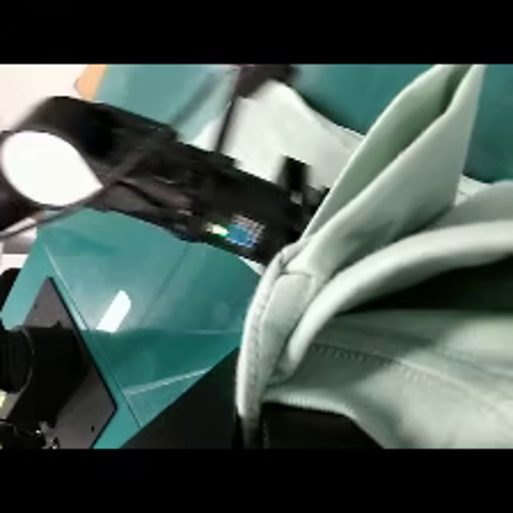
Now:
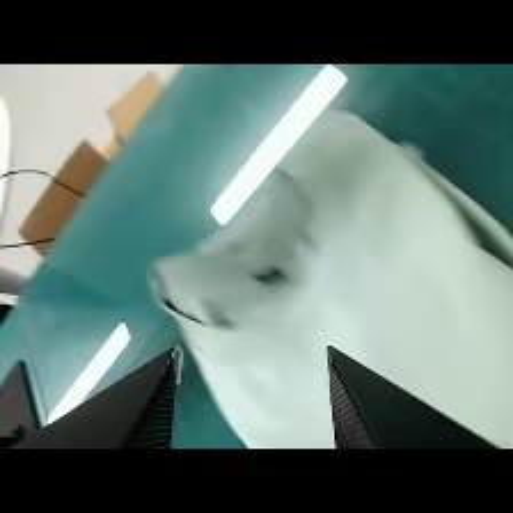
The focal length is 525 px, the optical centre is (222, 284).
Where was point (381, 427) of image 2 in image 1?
on the gripper
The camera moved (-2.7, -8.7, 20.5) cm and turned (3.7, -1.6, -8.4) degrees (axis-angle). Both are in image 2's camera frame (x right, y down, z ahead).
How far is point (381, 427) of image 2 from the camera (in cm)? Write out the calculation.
Same point in image 1: it moves with the camera, so can't triangulate
Depth by eye ≈ 11.3 cm
